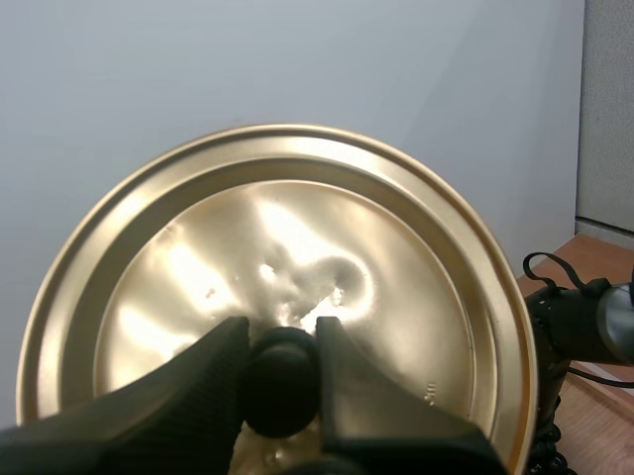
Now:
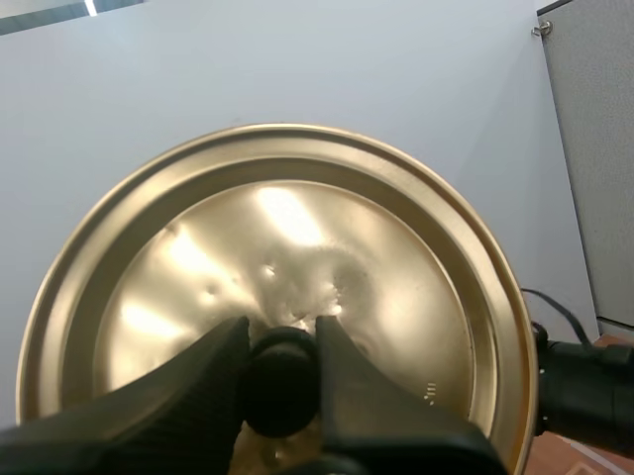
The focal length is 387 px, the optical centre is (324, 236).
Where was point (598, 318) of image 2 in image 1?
[577, 218]
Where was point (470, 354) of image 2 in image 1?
moved
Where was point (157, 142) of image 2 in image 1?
out of view
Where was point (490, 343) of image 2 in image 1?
moved
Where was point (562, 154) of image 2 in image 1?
[581, 21]
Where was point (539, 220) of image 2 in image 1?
[541, 103]
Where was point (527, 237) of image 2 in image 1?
[526, 122]
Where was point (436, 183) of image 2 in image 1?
moved
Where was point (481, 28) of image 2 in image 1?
out of view
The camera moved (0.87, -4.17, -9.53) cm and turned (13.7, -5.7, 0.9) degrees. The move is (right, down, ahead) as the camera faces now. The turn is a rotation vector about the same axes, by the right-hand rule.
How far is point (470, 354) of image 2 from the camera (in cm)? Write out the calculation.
Same point in image 1: it moved, so can't triangulate
Estimated depth ≈ 13.8 cm
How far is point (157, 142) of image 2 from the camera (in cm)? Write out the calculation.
Same point in image 1: out of view, so can't triangulate
Estimated depth ≈ 42.2 cm
